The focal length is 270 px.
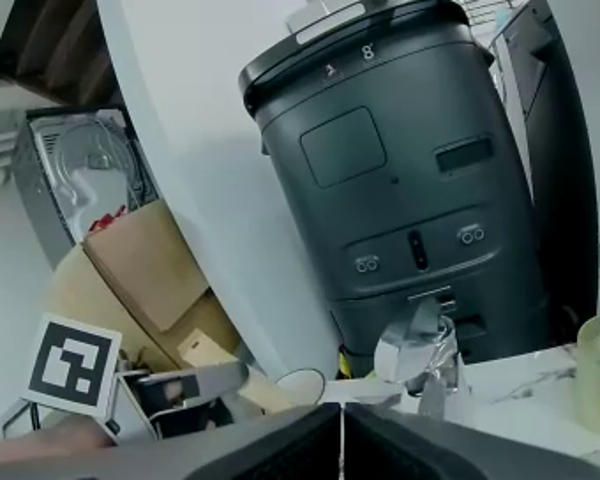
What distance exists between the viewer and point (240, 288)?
0.650 metres

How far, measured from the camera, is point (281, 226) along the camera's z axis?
88.2 cm

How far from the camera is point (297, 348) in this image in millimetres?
757

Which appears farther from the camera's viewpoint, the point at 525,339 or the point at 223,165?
the point at 223,165

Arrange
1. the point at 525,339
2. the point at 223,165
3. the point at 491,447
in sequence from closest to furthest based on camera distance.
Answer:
the point at 491,447, the point at 525,339, the point at 223,165

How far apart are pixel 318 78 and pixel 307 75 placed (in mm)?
24

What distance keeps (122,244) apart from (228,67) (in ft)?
2.274

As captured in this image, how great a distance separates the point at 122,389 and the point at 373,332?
0.573 metres

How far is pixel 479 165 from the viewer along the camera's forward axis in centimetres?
43.4

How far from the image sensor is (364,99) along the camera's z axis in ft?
1.551

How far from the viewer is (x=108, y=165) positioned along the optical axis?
1270mm

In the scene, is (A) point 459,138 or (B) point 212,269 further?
(B) point 212,269

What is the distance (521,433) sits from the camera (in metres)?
0.159

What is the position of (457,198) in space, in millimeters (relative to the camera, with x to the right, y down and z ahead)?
(303, -87, 462)

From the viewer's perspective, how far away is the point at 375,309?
0.596 metres

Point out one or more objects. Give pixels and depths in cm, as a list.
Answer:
- dark grey bin (401,168): 48.4 cm

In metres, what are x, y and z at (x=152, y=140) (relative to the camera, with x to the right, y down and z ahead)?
(-0.351, -0.238, 0.597)

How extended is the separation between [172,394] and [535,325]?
0.734 metres
